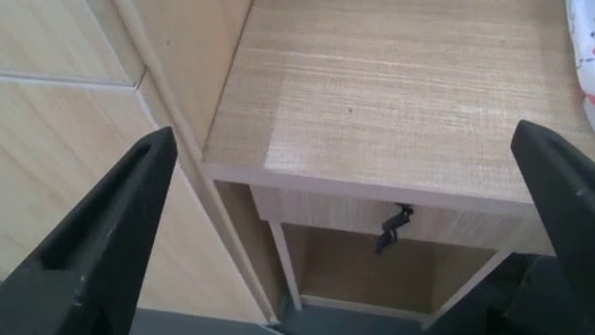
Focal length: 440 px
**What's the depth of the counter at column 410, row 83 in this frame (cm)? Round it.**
37 centimetres

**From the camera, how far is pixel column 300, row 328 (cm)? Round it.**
90 centimetres

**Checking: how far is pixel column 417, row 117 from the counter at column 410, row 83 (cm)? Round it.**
4 centimetres

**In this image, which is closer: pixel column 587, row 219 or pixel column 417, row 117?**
Pixel column 587, row 219

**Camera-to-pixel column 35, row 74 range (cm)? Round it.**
24 centimetres

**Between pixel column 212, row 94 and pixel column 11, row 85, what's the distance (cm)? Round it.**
14 centimetres

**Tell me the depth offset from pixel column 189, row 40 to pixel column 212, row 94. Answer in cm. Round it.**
6 centimetres

